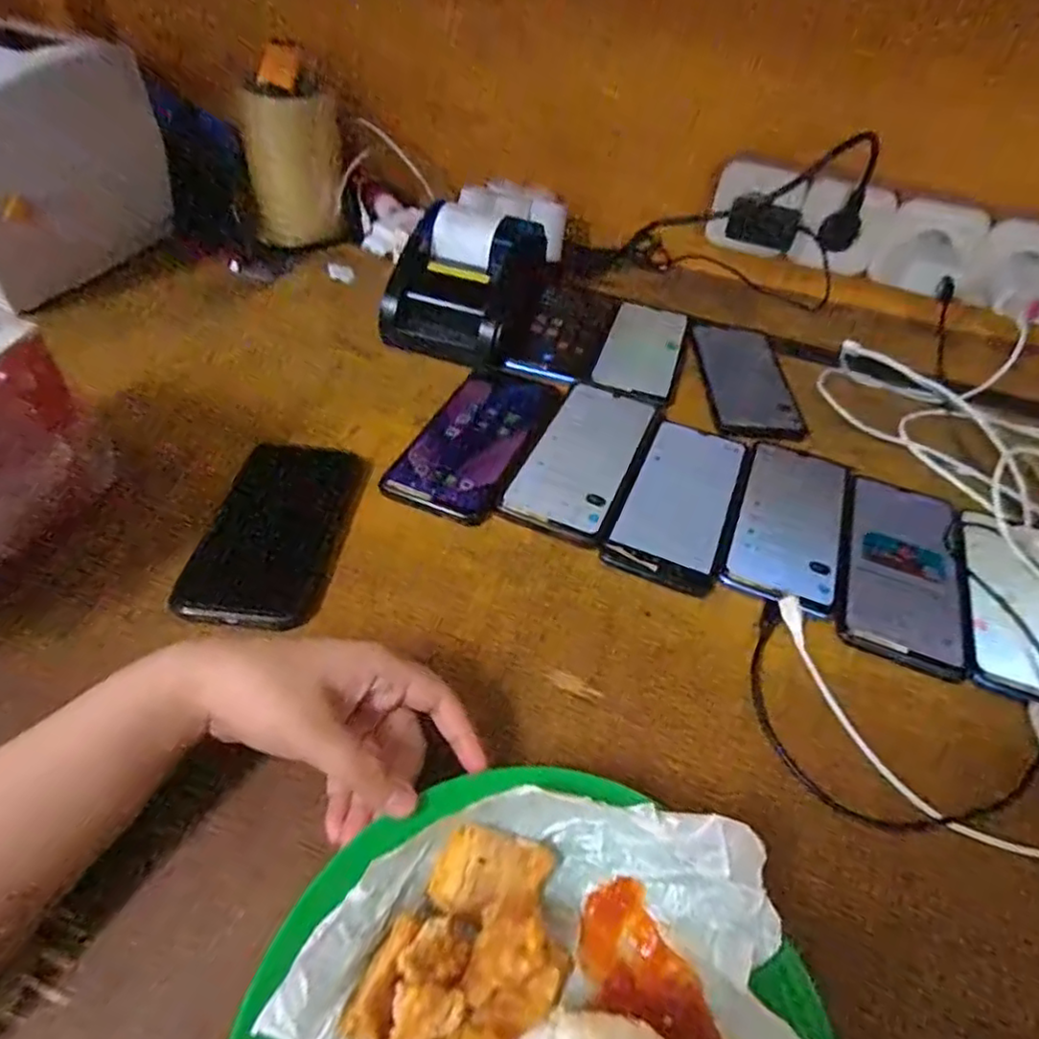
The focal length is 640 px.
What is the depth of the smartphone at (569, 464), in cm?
48.2
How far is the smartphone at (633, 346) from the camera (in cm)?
59.2
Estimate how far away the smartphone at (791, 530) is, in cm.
45.3
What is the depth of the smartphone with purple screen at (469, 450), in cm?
48.7
